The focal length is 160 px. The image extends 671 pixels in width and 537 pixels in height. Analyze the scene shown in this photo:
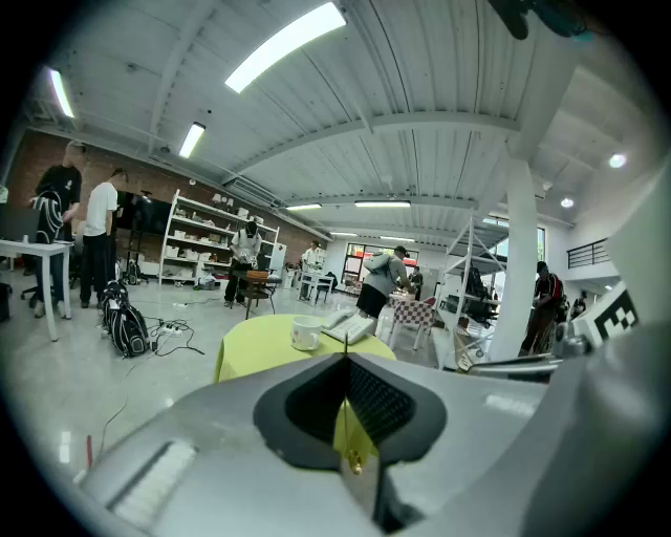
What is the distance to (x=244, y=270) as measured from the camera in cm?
249.6

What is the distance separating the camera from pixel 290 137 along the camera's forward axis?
6.138 ft

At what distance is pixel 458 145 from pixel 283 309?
3.681 m

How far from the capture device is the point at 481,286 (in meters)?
1.304

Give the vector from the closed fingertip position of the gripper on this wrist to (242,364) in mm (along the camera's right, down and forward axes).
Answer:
(-258, 189, 230)

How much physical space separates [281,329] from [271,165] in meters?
3.283

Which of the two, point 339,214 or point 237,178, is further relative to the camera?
point 339,214

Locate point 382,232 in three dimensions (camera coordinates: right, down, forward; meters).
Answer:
(1.336, -1.216, 4.701)

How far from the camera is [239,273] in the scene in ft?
7.205

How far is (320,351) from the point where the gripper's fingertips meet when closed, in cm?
42.4

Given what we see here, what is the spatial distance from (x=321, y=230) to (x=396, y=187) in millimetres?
3263

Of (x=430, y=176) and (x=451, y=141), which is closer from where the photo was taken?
(x=451, y=141)

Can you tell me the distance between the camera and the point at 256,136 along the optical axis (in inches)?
72.18

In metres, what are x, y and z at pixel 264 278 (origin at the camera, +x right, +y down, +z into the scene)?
(-1.099, 0.101, 2.216)

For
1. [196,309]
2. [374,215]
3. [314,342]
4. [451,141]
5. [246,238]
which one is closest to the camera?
[314,342]

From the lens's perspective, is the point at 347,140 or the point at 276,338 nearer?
the point at 276,338

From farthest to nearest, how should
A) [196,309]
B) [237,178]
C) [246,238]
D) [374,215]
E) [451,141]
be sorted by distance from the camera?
[374,215] → [237,178] → [246,238] → [196,309] → [451,141]

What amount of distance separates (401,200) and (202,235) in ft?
14.052

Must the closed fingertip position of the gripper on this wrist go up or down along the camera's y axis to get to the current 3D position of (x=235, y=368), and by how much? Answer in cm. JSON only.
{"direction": "down", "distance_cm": 18.8}

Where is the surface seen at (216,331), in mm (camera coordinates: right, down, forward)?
(-1377, 680, 1457)

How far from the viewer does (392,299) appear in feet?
6.971

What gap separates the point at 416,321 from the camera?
6.623 ft

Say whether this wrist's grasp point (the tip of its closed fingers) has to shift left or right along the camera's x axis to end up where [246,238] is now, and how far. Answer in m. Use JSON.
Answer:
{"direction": "left", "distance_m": 1.504}

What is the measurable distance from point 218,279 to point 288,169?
2.787 metres

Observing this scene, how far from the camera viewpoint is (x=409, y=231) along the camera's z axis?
13.862ft

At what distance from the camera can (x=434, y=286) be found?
4580 millimetres

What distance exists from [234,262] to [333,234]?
3471mm
